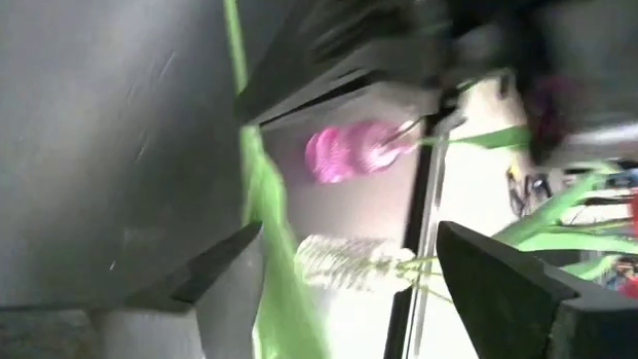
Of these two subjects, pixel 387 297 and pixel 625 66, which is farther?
pixel 387 297

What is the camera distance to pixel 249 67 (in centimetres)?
37.1

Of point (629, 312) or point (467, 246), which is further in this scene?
point (467, 246)

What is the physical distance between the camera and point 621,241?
20.2 centimetres

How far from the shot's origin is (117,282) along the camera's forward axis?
27.4 cm

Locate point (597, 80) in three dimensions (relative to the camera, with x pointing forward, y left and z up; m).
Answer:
(0.098, -0.085, 0.030)

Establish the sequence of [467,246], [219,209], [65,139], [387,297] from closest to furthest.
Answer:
[467,246]
[65,139]
[219,209]
[387,297]

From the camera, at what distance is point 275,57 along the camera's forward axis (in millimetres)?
127

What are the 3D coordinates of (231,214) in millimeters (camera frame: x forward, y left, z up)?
(341, 88, -35)

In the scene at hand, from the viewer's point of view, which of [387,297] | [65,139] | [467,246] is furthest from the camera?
[387,297]

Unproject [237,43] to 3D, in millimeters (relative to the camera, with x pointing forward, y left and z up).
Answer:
(364, 89, 148)

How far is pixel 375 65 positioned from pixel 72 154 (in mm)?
259

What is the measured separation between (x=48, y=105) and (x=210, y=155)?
5.08 inches

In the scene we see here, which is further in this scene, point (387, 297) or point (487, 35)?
point (387, 297)

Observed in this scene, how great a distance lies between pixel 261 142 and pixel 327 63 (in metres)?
0.264

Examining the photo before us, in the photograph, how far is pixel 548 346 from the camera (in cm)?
6.0

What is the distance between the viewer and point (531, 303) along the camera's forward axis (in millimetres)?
64

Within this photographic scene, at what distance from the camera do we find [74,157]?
0.264 metres

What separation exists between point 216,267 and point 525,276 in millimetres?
65

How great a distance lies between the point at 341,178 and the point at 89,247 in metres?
0.257

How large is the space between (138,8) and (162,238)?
210 millimetres

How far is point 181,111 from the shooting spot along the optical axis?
12.59 inches

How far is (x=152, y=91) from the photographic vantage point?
306 mm
